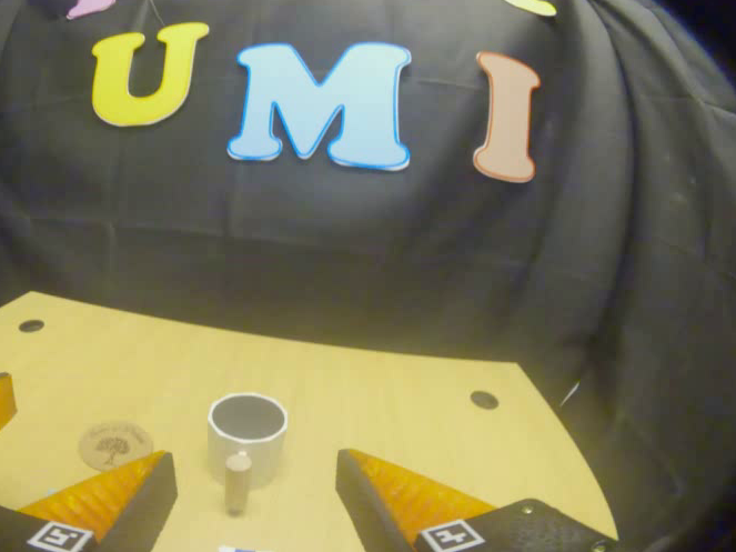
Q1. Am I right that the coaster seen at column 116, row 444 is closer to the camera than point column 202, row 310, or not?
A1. yes

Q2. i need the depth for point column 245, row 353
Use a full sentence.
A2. Point column 245, row 353 sits 55.5 centimetres from the camera.

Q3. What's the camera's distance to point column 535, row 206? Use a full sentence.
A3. The depth of point column 535, row 206 is 68.6 centimetres.

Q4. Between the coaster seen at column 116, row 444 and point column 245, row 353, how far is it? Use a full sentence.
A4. Measured point to point, point column 245, row 353 and the coaster seen at column 116, row 444 are 28.9 centimetres apart.

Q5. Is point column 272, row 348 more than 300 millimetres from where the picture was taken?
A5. yes

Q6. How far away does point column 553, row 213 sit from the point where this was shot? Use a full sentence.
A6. The z-distance from the camera to point column 553, row 213 is 69.1 centimetres.

